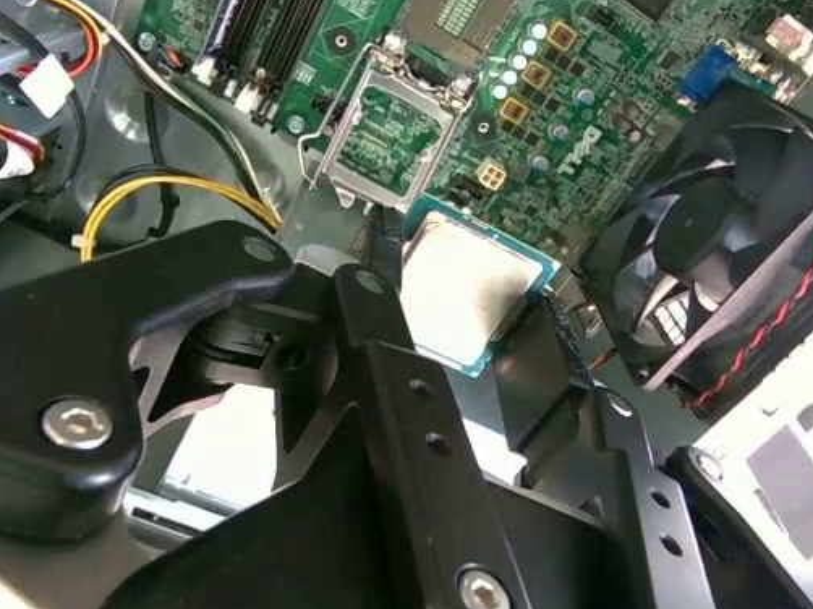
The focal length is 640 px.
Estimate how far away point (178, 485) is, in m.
0.23
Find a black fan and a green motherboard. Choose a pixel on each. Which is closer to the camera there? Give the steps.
Black fan: pixel (749, 167), depth ≈ 21.9 cm
Green motherboard: pixel (577, 38), depth ≈ 27.9 cm
Compare the depths: 21.9 < 27.9
Closer to the camera: black fan
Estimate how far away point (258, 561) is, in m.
0.06
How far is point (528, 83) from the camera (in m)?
0.29
